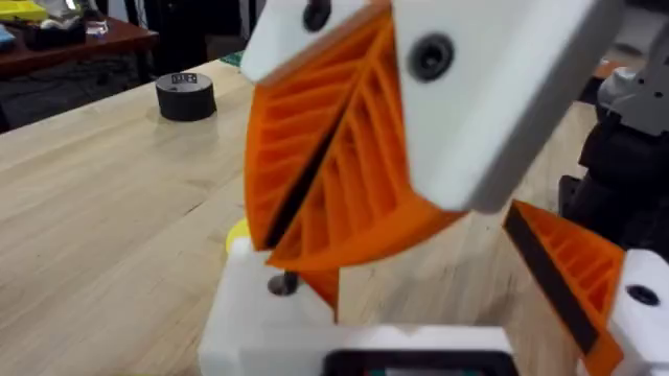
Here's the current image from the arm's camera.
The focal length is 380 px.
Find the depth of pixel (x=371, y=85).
0.118 meters
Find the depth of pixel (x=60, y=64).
1.066 meters
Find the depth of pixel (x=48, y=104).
2.321 meters
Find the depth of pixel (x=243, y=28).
2.520 meters
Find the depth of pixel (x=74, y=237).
0.372 meters
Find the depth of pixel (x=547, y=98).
0.088 meters
